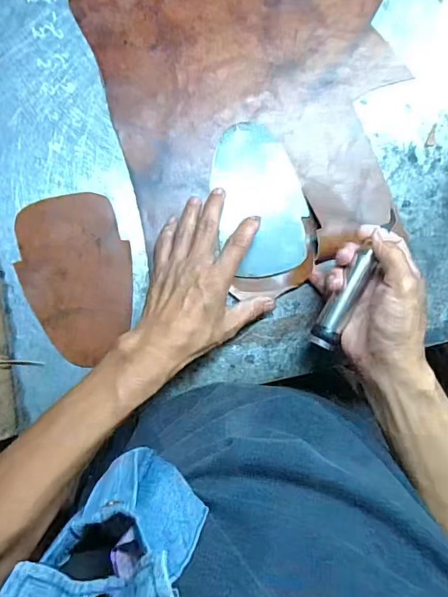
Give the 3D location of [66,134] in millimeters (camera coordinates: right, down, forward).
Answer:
(-155, -161, 444)

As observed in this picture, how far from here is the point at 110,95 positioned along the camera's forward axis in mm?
449

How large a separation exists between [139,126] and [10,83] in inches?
5.05

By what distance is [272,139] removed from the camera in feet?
1.522

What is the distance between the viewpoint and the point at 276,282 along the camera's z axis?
0.457 metres

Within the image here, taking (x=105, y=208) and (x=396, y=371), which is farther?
(x=105, y=208)

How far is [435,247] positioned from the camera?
482 mm

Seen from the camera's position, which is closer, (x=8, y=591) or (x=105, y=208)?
(x=8, y=591)

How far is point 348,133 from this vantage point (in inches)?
18.52

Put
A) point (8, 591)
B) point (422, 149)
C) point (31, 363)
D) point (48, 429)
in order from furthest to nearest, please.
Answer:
point (422, 149) → point (31, 363) → point (48, 429) → point (8, 591)

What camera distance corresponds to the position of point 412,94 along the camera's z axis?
0.486m

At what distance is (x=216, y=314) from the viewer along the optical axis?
0.391 meters

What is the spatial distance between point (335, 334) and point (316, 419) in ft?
0.266

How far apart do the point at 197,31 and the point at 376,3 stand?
0.193 meters

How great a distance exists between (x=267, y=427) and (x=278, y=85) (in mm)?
340

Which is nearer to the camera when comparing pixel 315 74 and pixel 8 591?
pixel 8 591

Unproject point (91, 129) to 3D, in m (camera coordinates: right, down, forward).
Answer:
(-0.132, -0.168, 0.448)

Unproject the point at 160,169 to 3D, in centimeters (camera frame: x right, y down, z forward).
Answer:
(-6.4, -12.9, 45.3)

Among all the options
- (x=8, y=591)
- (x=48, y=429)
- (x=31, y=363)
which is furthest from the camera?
(x=31, y=363)

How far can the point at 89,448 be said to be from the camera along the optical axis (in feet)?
1.101

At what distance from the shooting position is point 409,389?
35.7 cm

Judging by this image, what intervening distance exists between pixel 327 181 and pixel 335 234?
2.28 inches

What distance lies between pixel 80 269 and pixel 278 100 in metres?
0.264
